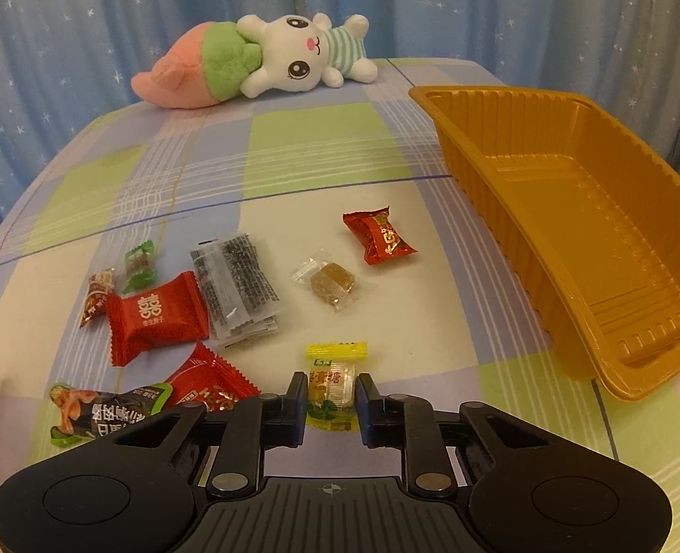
For pixel <225, 445> and pixel <615, 283>, whose distance to the camera is larger?

Pixel <615, 283>

For pixel <476, 57> and pixel <101, 279>, whose distance to the camera is larger?

Pixel <476, 57>

For pixel <251, 90> and pixel <489, 294>, whose distance to the camera is larger?

Pixel <251, 90>

What depth does the camera see pixel <43, 380> at, in m?

0.185 meters

